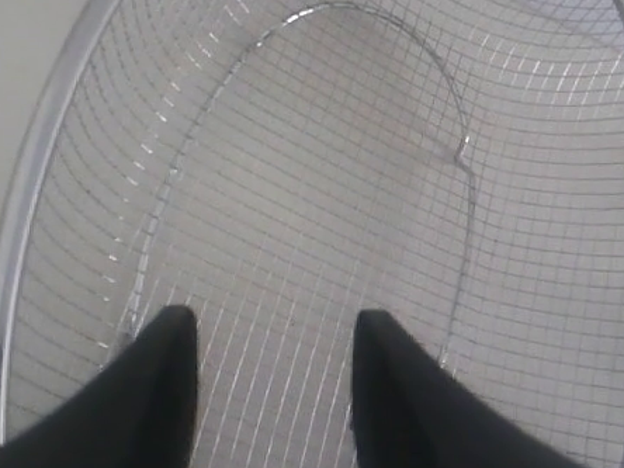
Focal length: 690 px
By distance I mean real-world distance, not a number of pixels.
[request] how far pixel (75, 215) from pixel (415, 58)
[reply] 0.17m
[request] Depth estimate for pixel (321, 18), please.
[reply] 0.29m
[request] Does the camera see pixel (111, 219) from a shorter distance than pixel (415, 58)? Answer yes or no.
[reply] yes
